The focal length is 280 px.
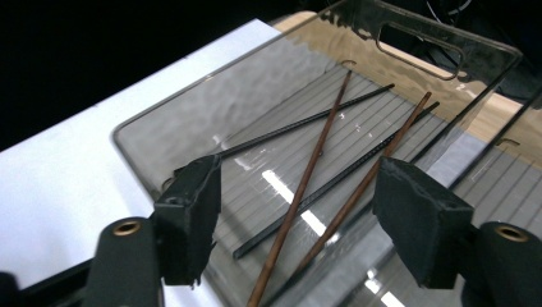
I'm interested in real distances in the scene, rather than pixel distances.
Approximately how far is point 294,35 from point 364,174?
0.456 ft

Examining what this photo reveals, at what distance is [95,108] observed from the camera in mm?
324

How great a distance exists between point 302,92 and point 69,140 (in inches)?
10.05

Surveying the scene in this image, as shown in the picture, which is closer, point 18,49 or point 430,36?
point 430,36

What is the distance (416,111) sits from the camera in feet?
0.856

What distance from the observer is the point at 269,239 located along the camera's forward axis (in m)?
0.211

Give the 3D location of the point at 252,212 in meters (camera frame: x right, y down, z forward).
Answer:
(-0.015, 0.048, 0.226)

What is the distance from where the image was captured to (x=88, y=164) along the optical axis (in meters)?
0.274

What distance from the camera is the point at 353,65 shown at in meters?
0.321

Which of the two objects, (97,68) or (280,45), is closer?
(280,45)

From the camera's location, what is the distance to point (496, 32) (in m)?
1.257

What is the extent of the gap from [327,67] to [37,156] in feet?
1.066

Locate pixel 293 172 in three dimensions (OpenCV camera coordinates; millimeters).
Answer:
(20, 16, 244)

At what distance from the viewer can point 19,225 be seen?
24.0 centimetres

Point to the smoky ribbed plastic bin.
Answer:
[192, 122]

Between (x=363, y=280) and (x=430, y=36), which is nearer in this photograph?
(x=363, y=280)

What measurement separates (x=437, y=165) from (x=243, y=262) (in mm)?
178

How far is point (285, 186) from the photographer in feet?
0.776
